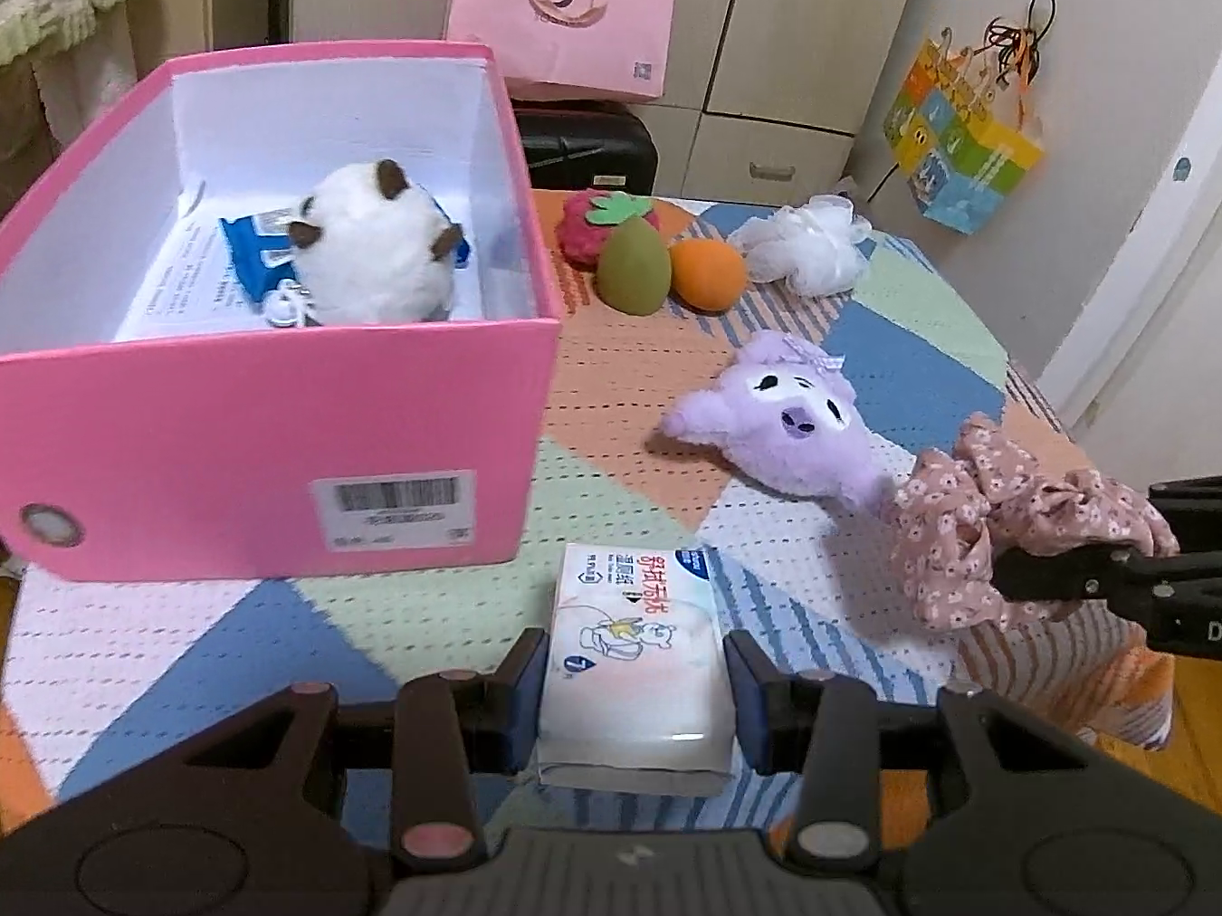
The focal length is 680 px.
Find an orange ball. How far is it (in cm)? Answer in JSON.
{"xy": [707, 276], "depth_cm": 35.9}
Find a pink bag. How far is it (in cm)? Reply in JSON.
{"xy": [558, 8], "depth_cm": 76.4}
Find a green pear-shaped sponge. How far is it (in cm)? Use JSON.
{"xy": [633, 267], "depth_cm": 34.1}
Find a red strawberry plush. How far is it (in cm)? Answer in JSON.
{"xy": [587, 223], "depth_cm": 35.4}
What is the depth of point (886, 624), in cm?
26.2
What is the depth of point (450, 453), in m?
0.189
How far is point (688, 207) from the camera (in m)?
0.463
